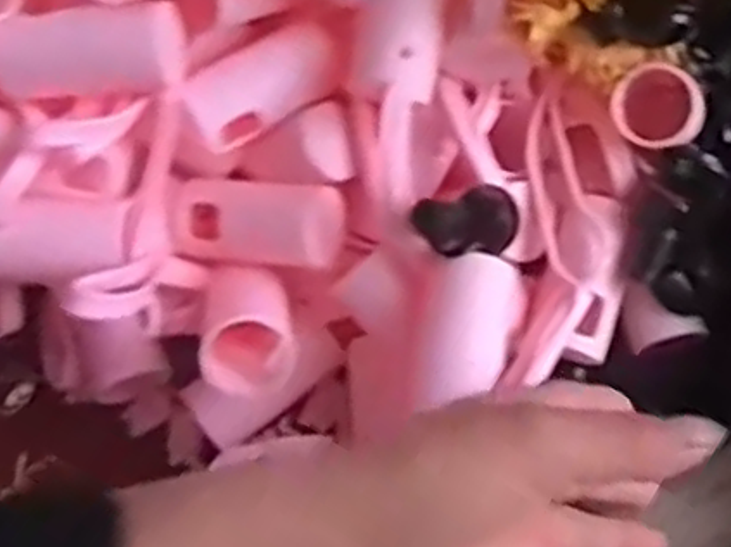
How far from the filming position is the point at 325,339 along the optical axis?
16.56 inches

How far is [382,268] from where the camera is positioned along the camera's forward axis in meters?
0.383

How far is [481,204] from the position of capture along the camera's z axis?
0.354 m

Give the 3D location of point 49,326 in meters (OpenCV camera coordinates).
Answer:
(-0.131, 0.021, 0.442)

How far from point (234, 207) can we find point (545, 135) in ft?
0.411

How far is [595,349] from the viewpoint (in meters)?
0.386

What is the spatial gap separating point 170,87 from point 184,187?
51mm

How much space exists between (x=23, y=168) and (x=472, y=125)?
160 mm

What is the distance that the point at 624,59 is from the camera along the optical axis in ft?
1.224

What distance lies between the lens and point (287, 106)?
1.280ft

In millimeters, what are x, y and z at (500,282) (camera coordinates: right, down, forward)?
(49, 3, 364)

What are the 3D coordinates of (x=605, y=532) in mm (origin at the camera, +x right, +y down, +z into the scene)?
(78, 83, 333)

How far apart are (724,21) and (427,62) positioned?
115 millimetres

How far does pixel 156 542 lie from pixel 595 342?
0.197 meters

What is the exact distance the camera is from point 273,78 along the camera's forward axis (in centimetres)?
38.5

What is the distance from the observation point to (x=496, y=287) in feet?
1.190

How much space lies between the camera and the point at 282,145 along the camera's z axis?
1.299 feet
